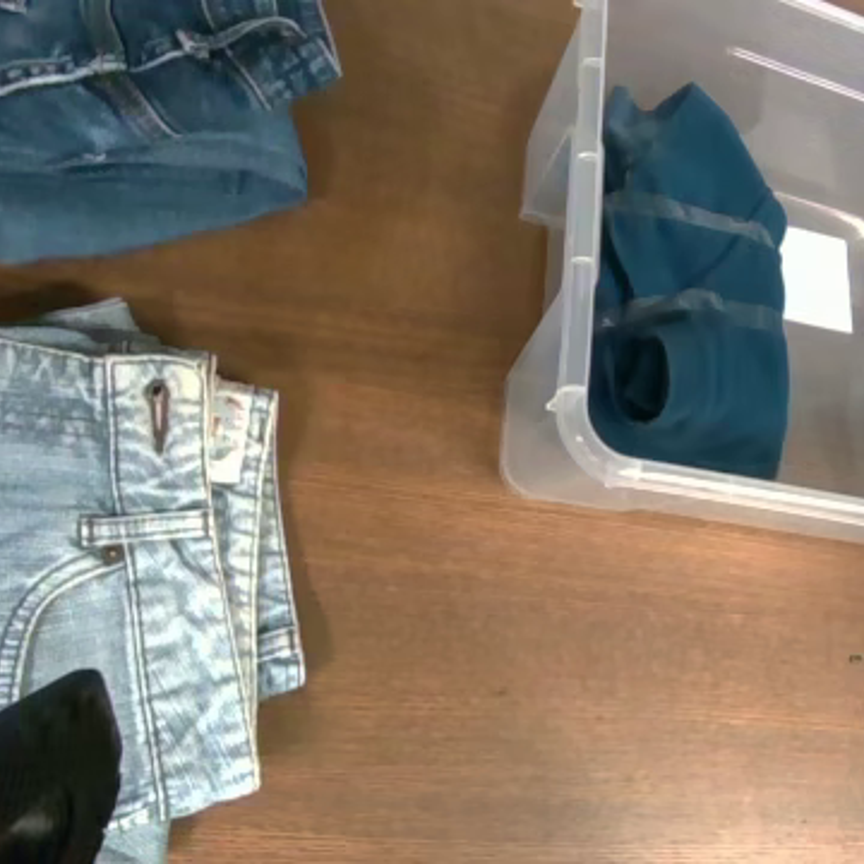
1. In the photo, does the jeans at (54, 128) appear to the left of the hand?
Yes.
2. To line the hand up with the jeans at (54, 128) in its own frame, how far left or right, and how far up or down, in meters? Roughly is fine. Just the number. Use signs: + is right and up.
[-0.19, 0.04]
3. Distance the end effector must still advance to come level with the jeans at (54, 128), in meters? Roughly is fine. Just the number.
0.29
